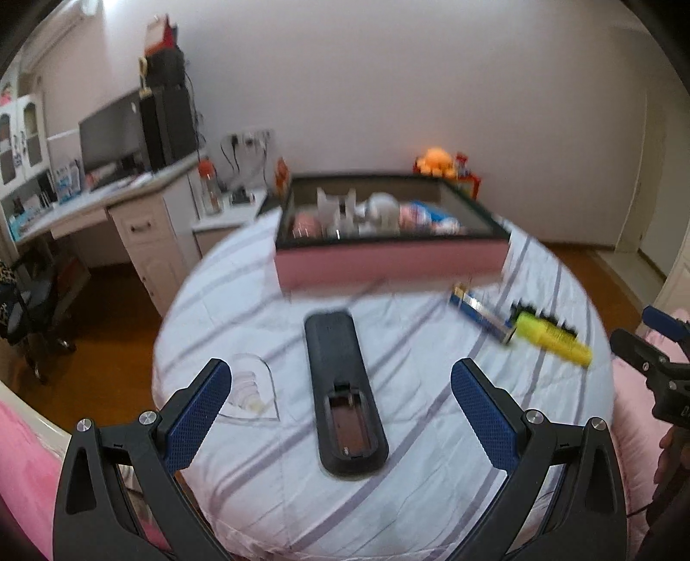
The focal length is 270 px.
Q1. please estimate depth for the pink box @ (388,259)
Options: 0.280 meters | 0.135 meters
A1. 0.280 meters

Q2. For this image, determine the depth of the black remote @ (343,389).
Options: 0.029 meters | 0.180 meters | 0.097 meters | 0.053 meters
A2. 0.180 meters

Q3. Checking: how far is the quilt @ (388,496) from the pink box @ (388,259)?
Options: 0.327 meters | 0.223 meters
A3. 0.223 meters

